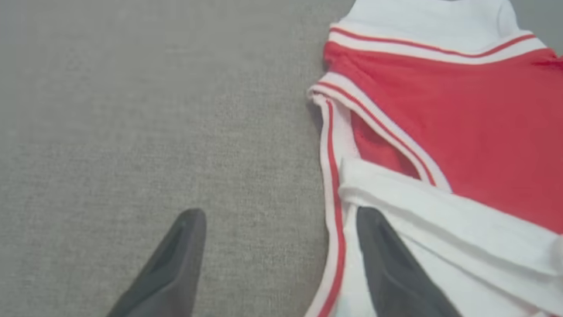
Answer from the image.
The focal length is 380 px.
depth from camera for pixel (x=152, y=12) 280 mm
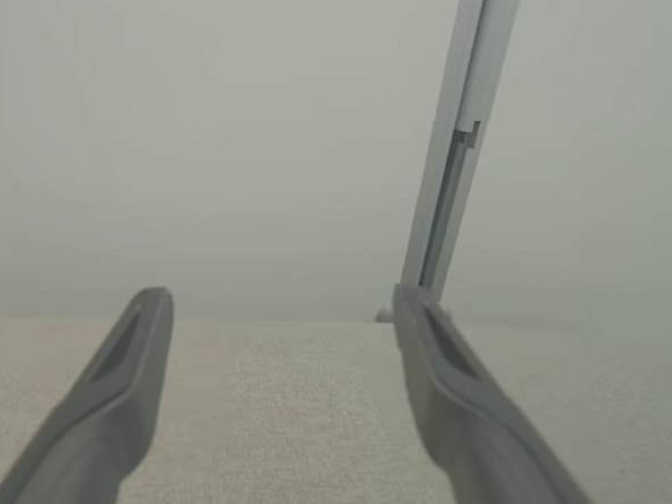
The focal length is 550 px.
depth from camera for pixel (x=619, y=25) 704 mm
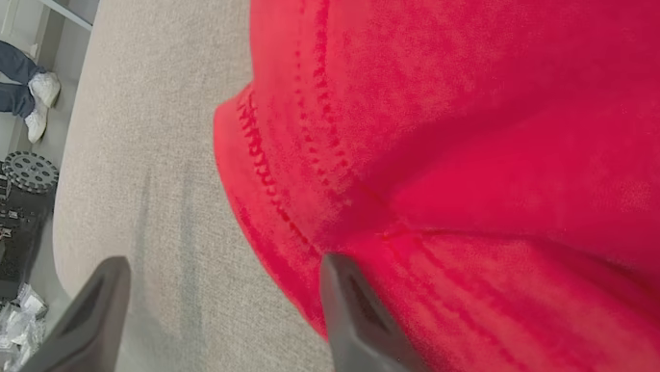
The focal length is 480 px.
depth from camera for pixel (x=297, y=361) 150 mm
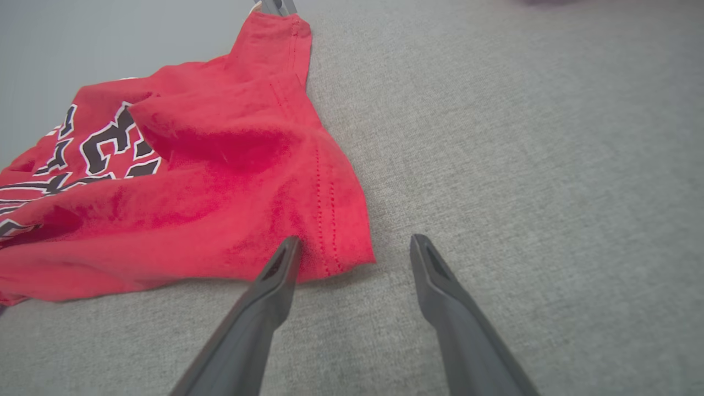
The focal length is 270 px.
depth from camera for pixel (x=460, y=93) 138 mm
